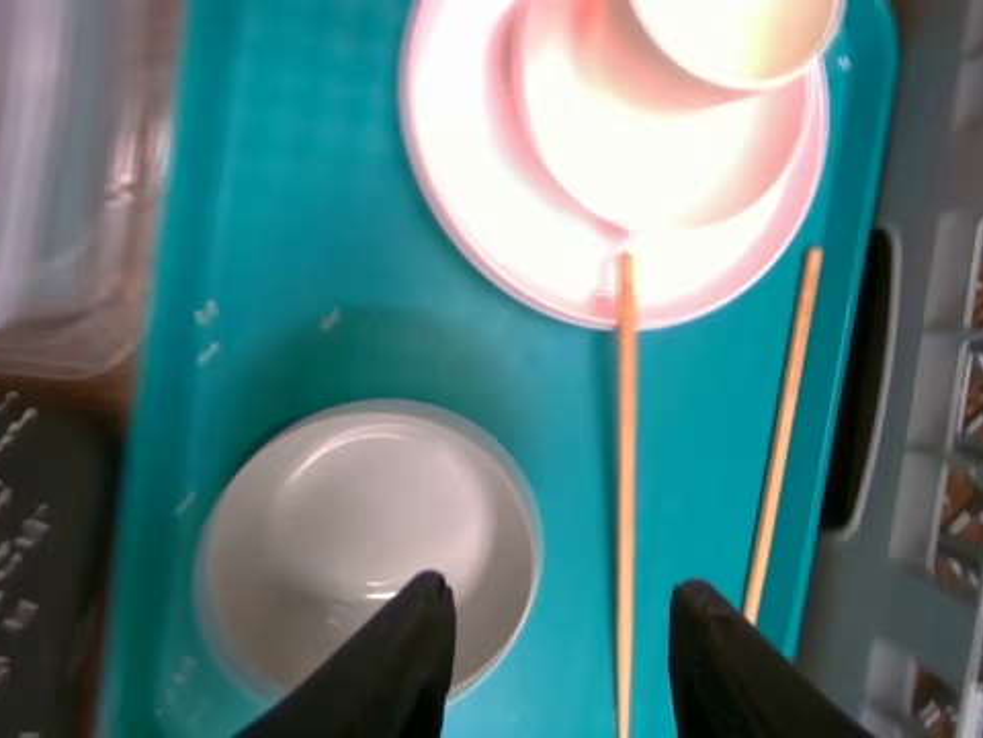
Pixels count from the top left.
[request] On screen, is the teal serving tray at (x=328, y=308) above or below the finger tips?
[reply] above
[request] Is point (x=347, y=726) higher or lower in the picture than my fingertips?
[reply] lower
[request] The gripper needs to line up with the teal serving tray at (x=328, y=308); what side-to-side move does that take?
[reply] left by 99 mm
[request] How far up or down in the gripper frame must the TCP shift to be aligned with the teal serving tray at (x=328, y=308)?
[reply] down by 27 mm
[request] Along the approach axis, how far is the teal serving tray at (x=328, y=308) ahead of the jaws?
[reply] around 190 mm
